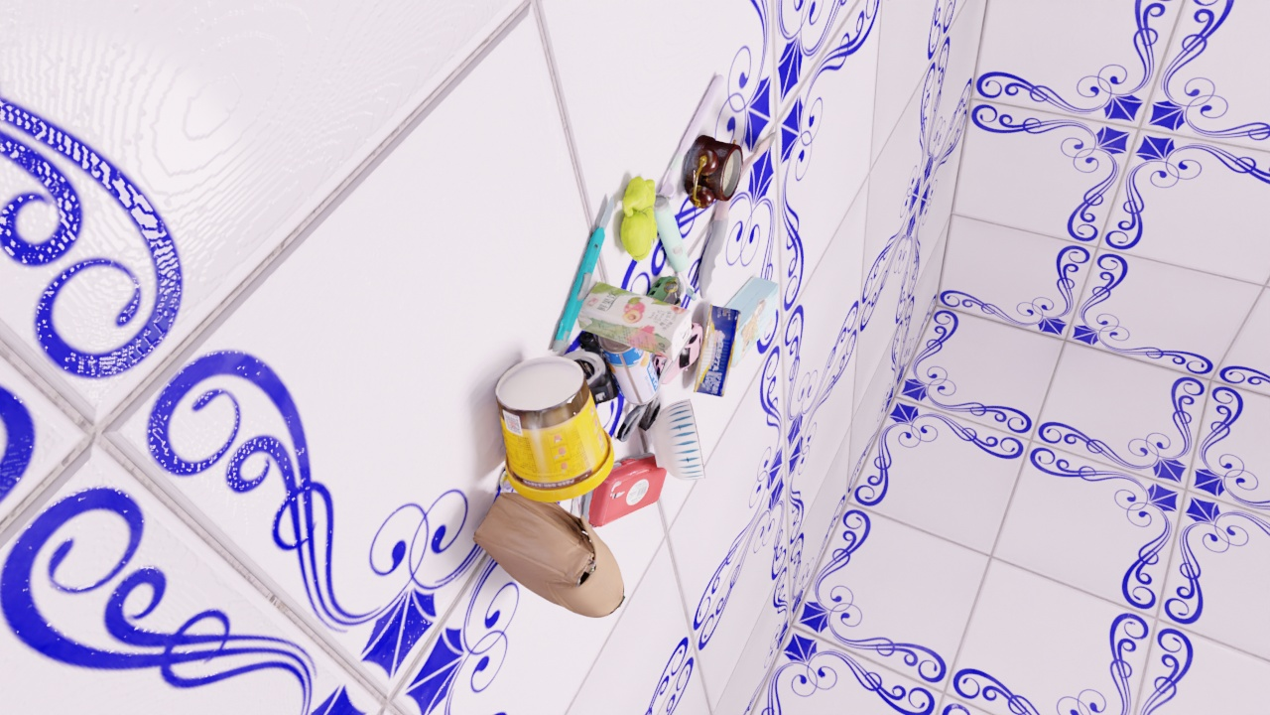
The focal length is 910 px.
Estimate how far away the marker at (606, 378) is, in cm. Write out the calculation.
Opposite edges: (587, 332), (607, 401)
Actual size across the line of sight ≈ 8.8 cm
Apparent size = √((607 - 587)² + (401 - 332)²) = 72 px
Distance = focal length × actual size / apparent size = 910 × 8.8 / 72 = 111.2 cm
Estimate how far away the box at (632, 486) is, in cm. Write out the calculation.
Opposite edges: (589, 506), (666, 471)
Actual size across the line of sight ≈ 12.0 cm
Apparent size = √((666 - 589)² + (506 - 471)²) = 85 px
Distance = focal length × actual size / apparent size = 910 × 12.0 / 85 = 128.5 cm
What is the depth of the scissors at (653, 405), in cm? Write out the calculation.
Opposite edges: (623, 352), (623, 441)
Actual size across the line of sight ≈ 12.2 cm
Apparent size = 441 - 352 = 89 px
Distance = focal length × actual size / apparent size = 910 × 12.2 / 89 = 124.7 cm
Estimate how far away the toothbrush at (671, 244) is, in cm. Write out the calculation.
Opposite edges: (657, 195), (687, 292)
Actual size across the line of sight ≈ 13.5 cm
Apparent size = √((687 - 657)² + (292 - 195)²) = 102 px
Distance = focal length × actual size / apparent size = 910 × 13.5 / 102 = 120.4 cm
